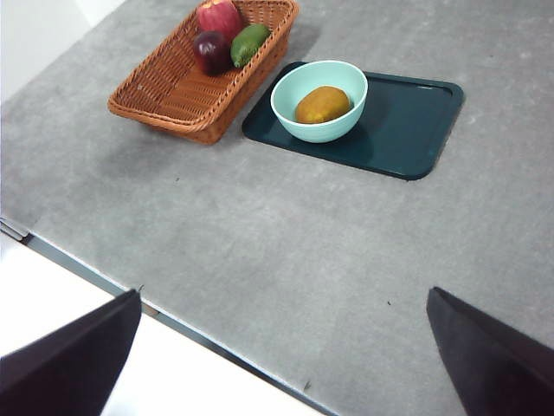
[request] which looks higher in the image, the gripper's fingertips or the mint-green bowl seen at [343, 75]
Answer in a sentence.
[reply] In the image, the mint-green bowl seen at [343, 75] appears higher than the gripper's fingertips.
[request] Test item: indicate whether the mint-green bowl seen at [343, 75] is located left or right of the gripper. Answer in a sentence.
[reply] In the photo, the mint-green bowl seen at [343, 75] is found to the right of the gripper.
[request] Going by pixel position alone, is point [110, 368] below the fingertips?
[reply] Yes.
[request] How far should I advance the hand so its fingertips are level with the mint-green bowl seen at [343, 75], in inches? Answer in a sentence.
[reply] The remaining forward travel before the fingers are even with the mint-green bowl seen at [343, 75] is 16.9 in.
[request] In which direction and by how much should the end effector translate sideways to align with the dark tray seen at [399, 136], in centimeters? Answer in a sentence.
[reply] Relative to the jaws, the side-to-side position of the dark tray seen at [399, 136] is 14.3 cm right.
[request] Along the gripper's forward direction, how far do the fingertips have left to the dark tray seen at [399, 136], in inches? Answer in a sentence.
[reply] Projected onto the approach axis, the distance from the fingertips to the dark tray seen at [399, 136] comes to 14.9 in.
